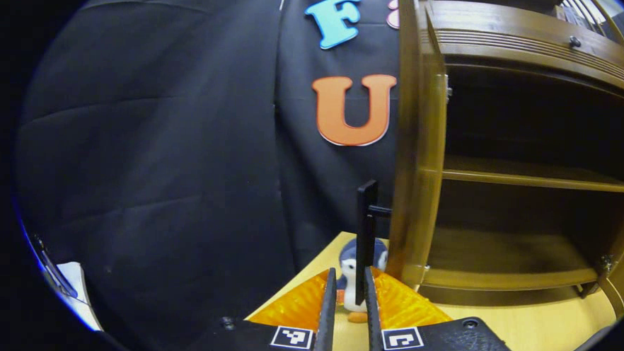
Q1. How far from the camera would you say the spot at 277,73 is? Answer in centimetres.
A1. I'd estimate 78.7 centimetres.

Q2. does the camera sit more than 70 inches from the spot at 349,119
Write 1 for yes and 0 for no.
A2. 0

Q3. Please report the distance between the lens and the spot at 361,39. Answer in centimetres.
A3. It's 70.2 centimetres away.

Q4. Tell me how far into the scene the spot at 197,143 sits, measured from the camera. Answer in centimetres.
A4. 62.2 centimetres, roughly.

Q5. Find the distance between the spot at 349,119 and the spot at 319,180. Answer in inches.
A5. I'd say 11.2 inches.

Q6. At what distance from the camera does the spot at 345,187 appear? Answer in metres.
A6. It's 0.858 metres away.

